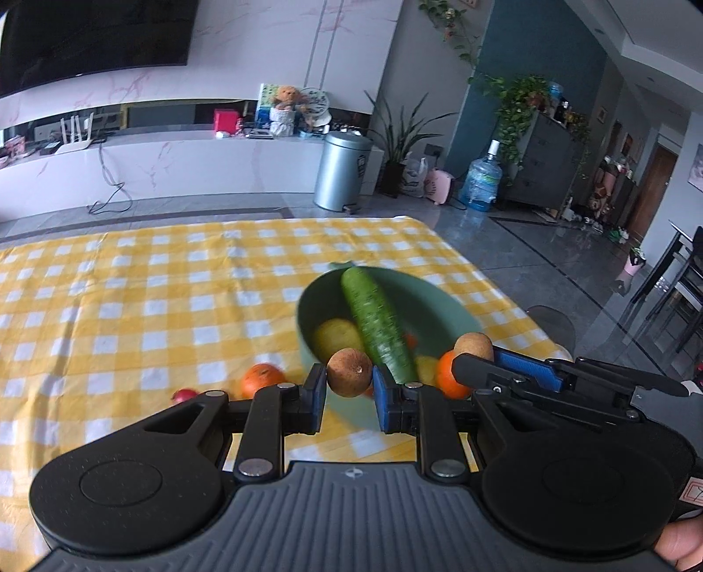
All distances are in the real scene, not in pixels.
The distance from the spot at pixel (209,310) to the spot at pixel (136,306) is 0.099 meters.
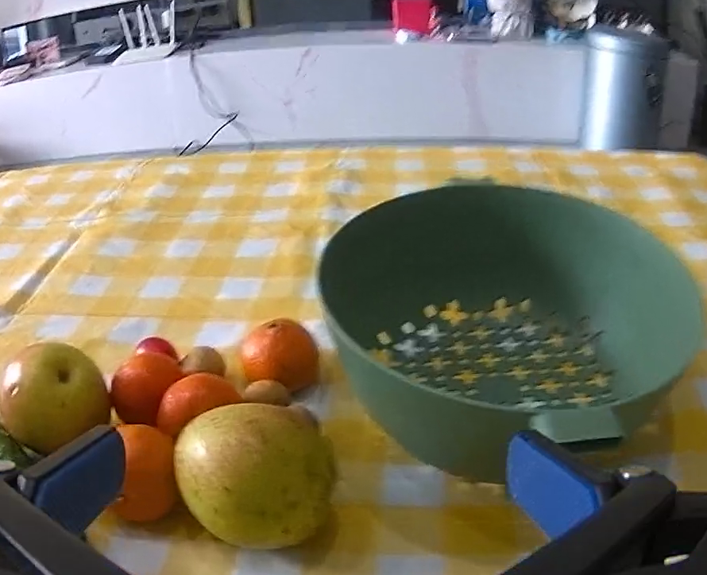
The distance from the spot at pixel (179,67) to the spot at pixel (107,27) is 0.456 meters.
